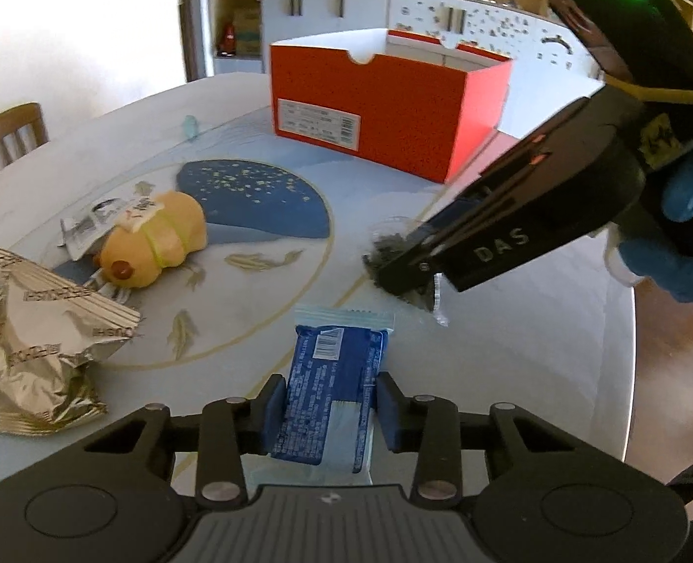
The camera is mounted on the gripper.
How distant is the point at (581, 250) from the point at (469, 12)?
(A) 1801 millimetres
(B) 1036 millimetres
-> (A) 1801 millimetres
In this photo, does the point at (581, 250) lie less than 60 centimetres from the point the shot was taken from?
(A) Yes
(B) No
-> (A) Yes
